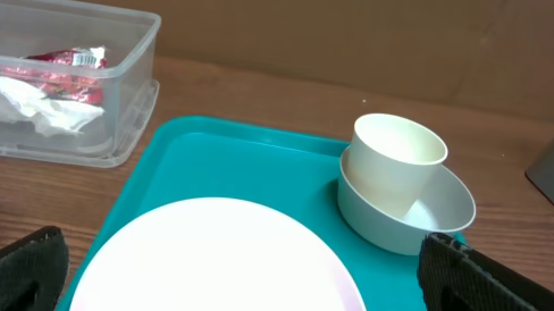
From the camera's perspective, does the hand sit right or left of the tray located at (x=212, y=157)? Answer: right
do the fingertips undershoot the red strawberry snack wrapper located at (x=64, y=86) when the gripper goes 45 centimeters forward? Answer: nope
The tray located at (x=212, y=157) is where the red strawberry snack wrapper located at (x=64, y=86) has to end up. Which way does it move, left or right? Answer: right
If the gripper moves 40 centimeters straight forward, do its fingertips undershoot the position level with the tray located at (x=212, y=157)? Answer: nope
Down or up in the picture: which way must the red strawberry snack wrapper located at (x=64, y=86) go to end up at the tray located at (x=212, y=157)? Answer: down
